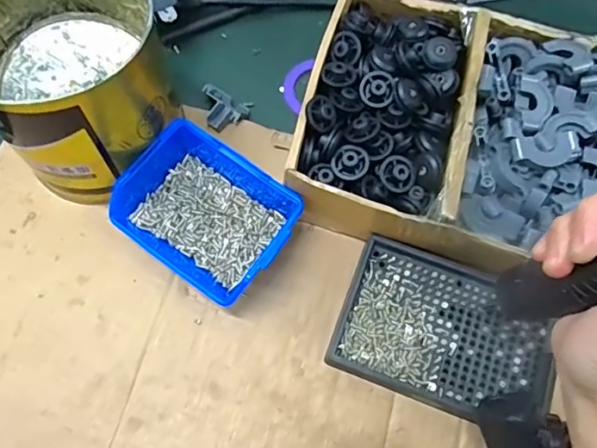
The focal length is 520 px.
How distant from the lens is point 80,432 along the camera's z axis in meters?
0.32

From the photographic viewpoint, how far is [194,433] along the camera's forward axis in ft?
1.06

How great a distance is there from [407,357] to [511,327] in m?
0.07

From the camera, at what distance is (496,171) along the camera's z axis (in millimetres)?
328

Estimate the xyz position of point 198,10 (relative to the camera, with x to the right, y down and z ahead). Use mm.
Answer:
(-83, -178, 427)

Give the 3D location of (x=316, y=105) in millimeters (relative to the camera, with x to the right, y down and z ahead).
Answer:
(11, -76, 327)

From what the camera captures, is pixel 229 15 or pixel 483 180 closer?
pixel 483 180

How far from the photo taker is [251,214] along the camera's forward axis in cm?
36.3

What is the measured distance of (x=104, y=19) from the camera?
0.36 meters

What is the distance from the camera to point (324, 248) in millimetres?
367

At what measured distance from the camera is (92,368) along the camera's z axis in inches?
13.07

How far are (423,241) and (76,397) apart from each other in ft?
0.81

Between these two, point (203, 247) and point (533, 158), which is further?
point (203, 247)

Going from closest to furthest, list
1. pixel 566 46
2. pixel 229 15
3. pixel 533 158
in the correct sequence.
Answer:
pixel 533 158, pixel 566 46, pixel 229 15

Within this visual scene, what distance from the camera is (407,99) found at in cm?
33.7

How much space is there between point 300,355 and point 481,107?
0.21 meters

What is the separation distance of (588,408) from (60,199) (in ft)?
1.14

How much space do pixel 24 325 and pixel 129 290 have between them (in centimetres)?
7.0

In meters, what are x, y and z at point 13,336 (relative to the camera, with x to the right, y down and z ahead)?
(-0.187, 0.073, 0.337)

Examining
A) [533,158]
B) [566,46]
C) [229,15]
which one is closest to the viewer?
[533,158]

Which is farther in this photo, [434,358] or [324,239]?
[324,239]

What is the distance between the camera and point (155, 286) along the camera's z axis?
35.4 centimetres

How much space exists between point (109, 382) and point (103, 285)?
0.06 metres
